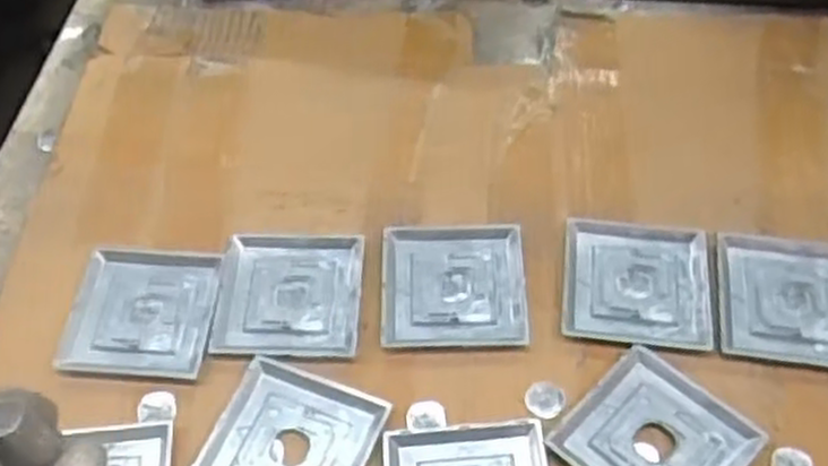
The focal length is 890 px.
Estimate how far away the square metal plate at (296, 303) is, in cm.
57.0
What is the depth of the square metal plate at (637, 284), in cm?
57.0
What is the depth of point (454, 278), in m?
0.57
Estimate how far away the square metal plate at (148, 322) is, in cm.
56.9
